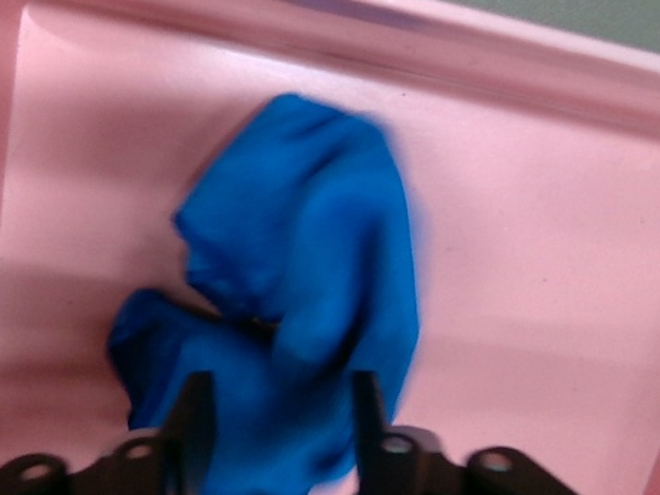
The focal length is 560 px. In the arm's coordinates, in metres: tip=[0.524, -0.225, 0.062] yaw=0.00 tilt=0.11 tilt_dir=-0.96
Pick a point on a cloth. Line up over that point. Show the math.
Cloth: pixel (279, 390)
Spot straight below the gripper: (281, 400)
Gap right in the picture ≈ -0.001 m
Gap up in the picture ≈ 0.004 m
Picture right, in the arm's axes = (cos(yaw), sin(yaw)) = (cos(0.00), sin(0.00)) = (1.000, 0.000)
Picture up, in the arm's axes = (-sin(yaw), cos(yaw)) = (0.000, 1.000)
Move = gap right × picture right + gap up × picture up = -0.001 × (1.000, 0.000) + 0.004 × (0.000, 1.000) = (-0.001, 0.004) m
New position = tip + move = (0.524, -0.225) + (-0.001, 0.004) = (0.523, -0.221) m
Distance to move = √((-0.001)² + 0.004²) = 0.004 m
Already lined up (within 0.02 m)? 0.004 < 0.02, so yes
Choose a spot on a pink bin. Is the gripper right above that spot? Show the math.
Pink bin: pixel (544, 269)
Spot straight below the gripper: (281, 400)
Gap right in the picture ≈ 0.105 m
Gap up in the picture ≈ 0.019 m
Picture right, in the arm's axes = (cos(yaw), sin(yaw)) = (cos(0.00), sin(0.00)) = (1.000, 0.000)
Picture up, in the arm's axes = (-sin(yaw), cos(yaw)) = (0.000, 1.000)
Move = gap right × picture right + gap up × picture up = 0.105 × (1.000, 0.000) + 0.019 × (0.000, 1.000) = (0.105, 0.019) m
New position = tip + move = (0.524, -0.225) + (0.105, 0.019) = (0.629, -0.206) m
Distance to move = √(0.105² + 0.019²) = 0.107 m
Lined up (within 0.02 m)? 0.107 ≥ 0.02, so no
